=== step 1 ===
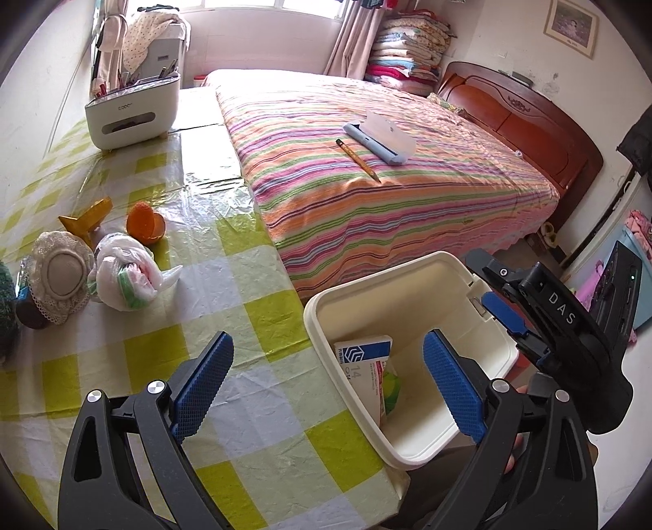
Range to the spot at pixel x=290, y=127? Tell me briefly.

I'd estimate 46.1cm.

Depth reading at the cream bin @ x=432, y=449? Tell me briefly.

It's roughly 14.5cm from the lens.

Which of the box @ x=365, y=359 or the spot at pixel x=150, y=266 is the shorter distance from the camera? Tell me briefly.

The spot at pixel x=150, y=266, I think.

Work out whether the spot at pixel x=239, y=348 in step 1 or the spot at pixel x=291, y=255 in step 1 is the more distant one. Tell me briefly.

The more distant is the spot at pixel x=291, y=255 in step 1.

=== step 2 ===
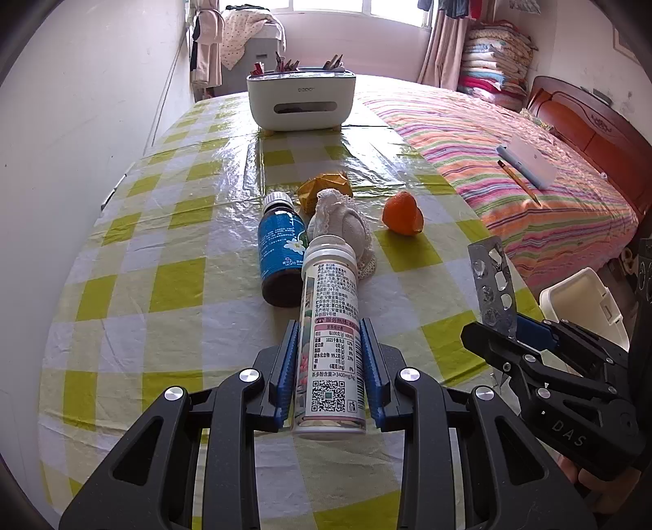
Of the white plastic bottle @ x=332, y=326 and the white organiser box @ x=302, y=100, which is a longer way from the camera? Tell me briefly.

The white organiser box is the farther one.

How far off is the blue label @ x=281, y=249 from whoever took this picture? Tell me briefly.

I'd say 18.0cm.

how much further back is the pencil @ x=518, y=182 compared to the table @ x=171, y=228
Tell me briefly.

Depth difference is 12.1cm.

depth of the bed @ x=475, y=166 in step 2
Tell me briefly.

The depth is 39.1cm.

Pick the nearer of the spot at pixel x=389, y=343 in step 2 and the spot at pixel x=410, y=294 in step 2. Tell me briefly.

The spot at pixel x=389, y=343 in step 2.

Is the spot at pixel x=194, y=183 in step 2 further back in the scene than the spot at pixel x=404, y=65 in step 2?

No

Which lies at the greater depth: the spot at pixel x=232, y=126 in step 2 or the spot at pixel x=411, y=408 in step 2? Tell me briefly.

The farther one is the spot at pixel x=232, y=126 in step 2.

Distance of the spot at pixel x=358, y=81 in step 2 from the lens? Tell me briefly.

I'd estimate 94.5cm.

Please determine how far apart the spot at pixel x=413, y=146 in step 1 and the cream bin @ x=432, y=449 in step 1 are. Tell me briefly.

approx 47.5cm

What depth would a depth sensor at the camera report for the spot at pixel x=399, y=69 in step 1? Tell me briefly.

Estimated at 181.8cm.

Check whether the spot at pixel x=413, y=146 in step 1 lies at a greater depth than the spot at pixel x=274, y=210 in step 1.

Yes

